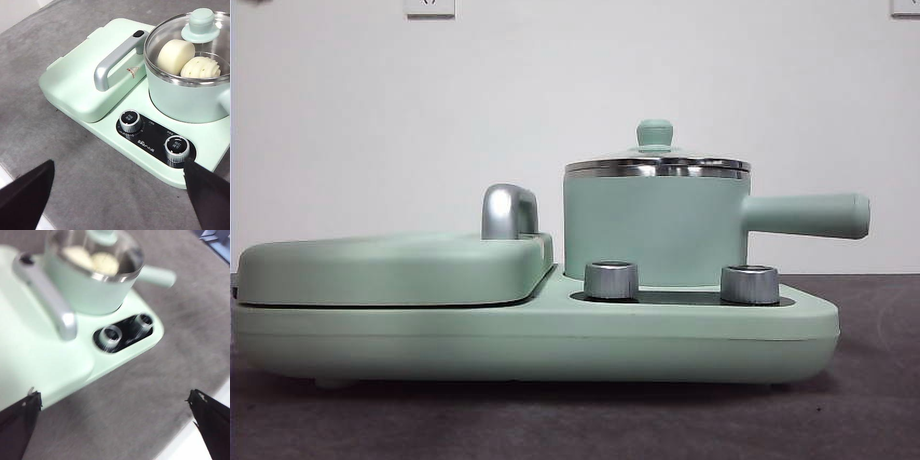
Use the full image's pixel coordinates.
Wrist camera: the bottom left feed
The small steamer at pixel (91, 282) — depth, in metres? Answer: 0.307m
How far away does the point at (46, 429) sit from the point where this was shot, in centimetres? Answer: 30.5cm
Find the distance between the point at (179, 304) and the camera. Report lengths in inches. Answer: 22.9in
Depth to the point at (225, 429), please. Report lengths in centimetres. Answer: 8.8cm
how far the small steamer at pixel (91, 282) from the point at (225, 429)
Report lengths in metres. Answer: 0.263m
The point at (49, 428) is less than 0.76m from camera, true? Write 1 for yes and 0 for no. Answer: 1
